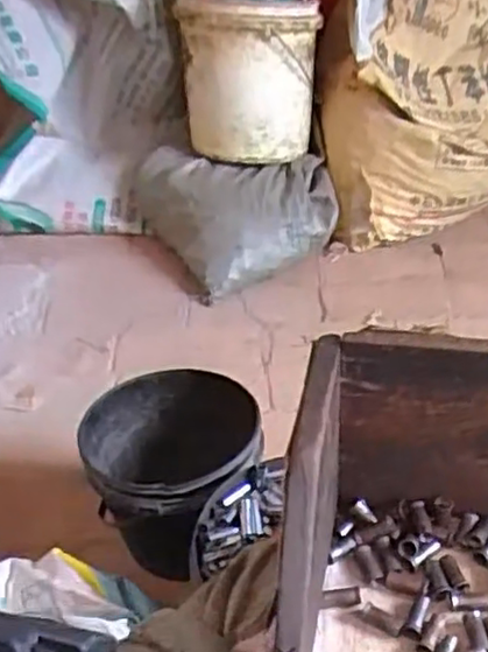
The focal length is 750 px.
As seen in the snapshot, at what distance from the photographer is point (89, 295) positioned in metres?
1.48

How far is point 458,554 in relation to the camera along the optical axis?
1.424 feet

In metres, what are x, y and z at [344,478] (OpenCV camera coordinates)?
(0.062, 0.095, 0.452)

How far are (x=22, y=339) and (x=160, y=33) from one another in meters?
0.68

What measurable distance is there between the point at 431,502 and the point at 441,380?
0.09 meters

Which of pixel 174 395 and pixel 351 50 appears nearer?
pixel 174 395

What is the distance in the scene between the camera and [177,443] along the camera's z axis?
97.1cm

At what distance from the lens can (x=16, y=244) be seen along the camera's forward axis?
5.344ft

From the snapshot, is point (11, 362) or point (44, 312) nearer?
point (11, 362)

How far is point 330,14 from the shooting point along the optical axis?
5.573ft

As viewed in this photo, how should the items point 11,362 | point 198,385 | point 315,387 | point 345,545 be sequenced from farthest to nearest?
1. point 11,362
2. point 198,385
3. point 345,545
4. point 315,387

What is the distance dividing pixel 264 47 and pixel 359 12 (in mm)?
250

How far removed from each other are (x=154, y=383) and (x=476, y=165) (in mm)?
897

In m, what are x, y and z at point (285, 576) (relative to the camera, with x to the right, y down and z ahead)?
(0.018, 0.113, 0.325)

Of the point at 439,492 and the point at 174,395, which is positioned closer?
the point at 439,492

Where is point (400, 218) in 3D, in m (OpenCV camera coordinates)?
(0.324, -0.212, 1.571)

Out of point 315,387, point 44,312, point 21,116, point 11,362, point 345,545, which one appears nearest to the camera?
point 315,387

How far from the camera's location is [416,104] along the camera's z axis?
1588 millimetres

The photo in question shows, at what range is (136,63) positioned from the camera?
179.3 centimetres

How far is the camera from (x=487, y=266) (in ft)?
5.15

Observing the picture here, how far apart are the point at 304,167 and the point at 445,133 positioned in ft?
0.94

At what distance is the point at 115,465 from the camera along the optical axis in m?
0.97

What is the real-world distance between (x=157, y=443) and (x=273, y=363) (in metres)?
0.39
